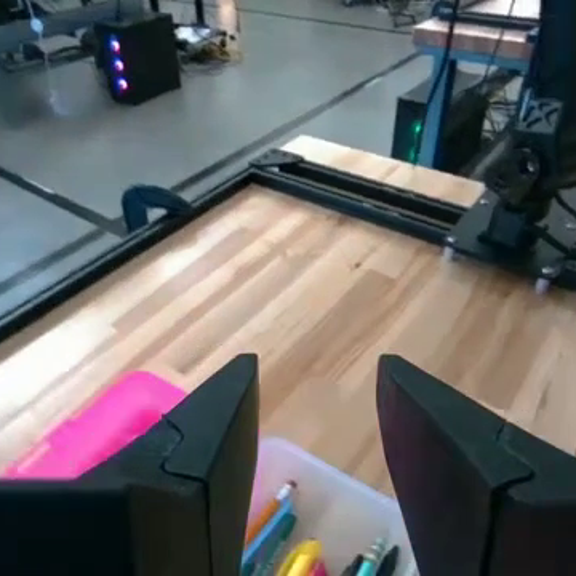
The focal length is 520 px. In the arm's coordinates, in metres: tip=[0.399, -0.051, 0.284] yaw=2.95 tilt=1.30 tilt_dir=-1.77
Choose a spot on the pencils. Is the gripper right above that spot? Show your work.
Pencils: pixel (298, 551)
Spot straight below the gripper: below the image
Gap right in the image ≈ 0.009 m
Gap up in the image ≈ 0.104 m
Image right, in the arm's axes = (cos(yaw), sin(yaw)) = (cos(2.95), sin(2.95)) = (-0.982, 0.190)
Image up, in the arm's axes = (-sin(yaw), cos(yaw)) = (-0.190, -0.982)
Move = gap right · image right + gap up · image up = 0.009 · (-0.982, 0.190) + 0.104 · (-0.190, -0.982) = (-0.029, -0.100) m
New position = tip + move = (0.399, -0.051) + (-0.029, -0.100) = (0.370, -0.151) m
Length of the move = √((-0.029)² + (-0.100)²) = 0.104 m
Lined up (within 0.02 m)? 0.104 ≥ 0.02, so no
